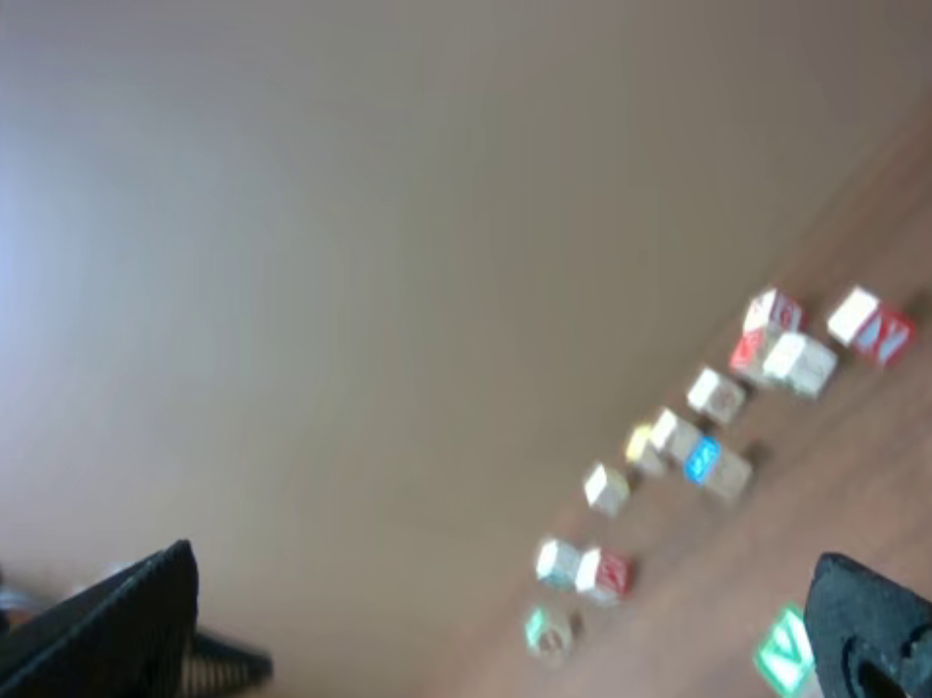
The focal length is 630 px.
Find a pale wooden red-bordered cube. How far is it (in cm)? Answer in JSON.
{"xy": [870, 328], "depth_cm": 37.3}
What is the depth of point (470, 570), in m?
0.829
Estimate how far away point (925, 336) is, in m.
0.358
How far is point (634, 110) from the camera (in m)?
0.543
